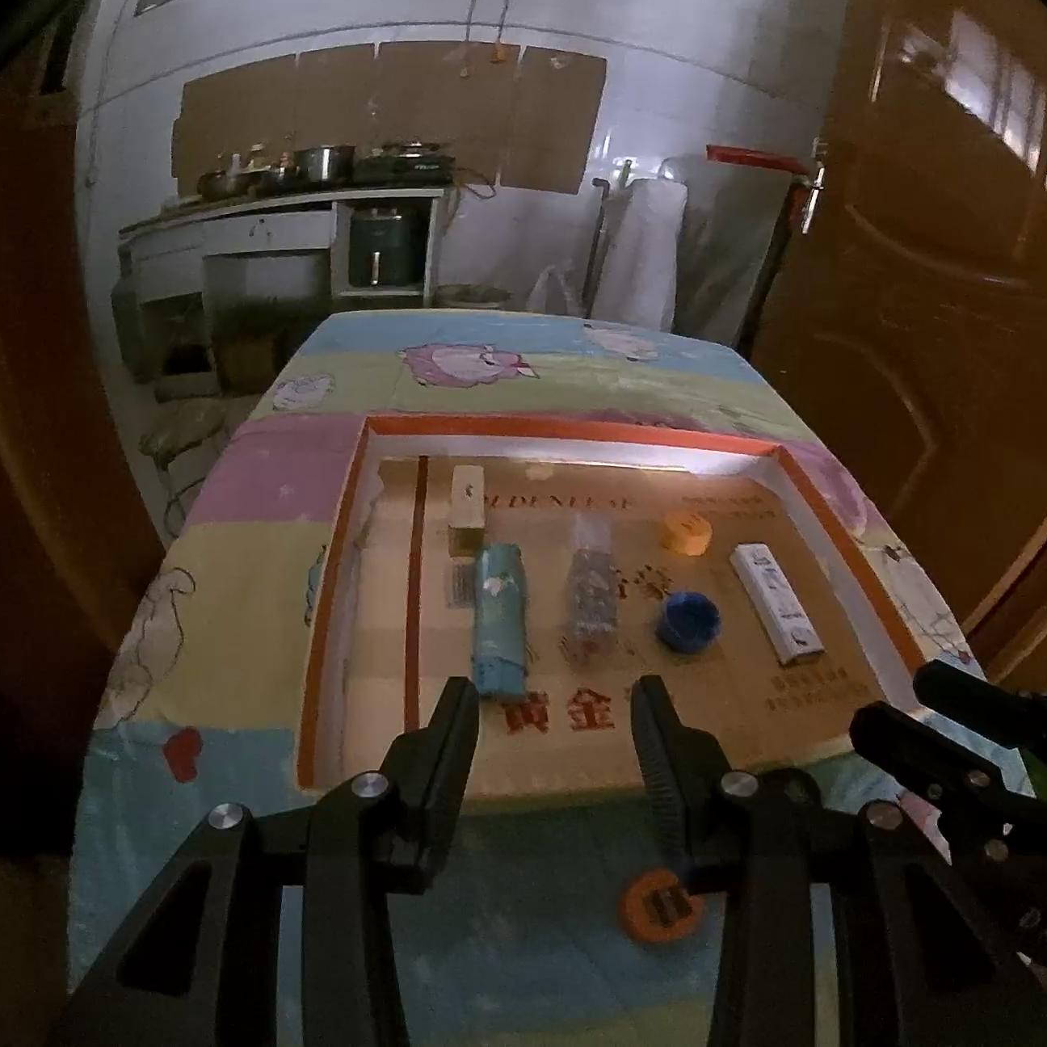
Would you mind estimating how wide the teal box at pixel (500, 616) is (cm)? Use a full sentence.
Side to side, the width of the teal box at pixel (500, 616) is about 2.3 cm.

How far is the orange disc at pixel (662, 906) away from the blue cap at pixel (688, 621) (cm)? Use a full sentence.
The Euclidean distance from the orange disc at pixel (662, 906) to the blue cap at pixel (688, 621) measures 13.4 cm.

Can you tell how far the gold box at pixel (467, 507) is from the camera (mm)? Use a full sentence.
The z-distance from the camera to the gold box at pixel (467, 507) is 255 mm.

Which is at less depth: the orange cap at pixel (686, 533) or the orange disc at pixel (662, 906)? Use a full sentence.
Depth-wise, of the orange cap at pixel (686, 533) and the orange disc at pixel (662, 906), the nearer is the orange disc.

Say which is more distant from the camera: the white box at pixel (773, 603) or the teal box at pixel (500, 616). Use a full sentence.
Between the white box at pixel (773, 603) and the teal box at pixel (500, 616), the one lying at greater depth is the white box.

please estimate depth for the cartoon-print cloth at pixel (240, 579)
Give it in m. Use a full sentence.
From the viewpoint of this photo, the cartoon-print cloth at pixel (240, 579) is 0.220 m away.

